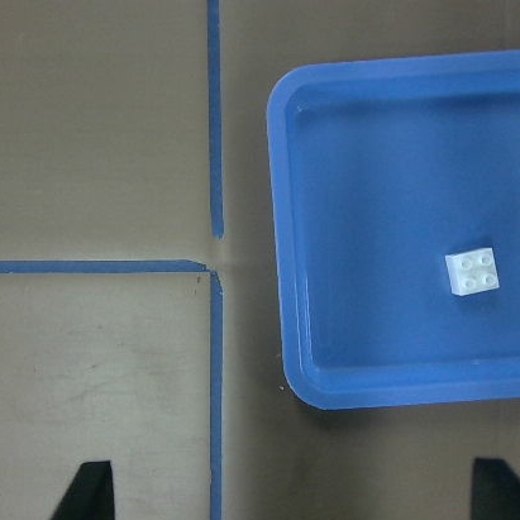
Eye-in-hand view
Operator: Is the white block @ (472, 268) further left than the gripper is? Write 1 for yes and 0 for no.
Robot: 0
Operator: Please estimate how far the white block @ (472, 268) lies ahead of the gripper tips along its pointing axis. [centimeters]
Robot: 30.8 centimeters
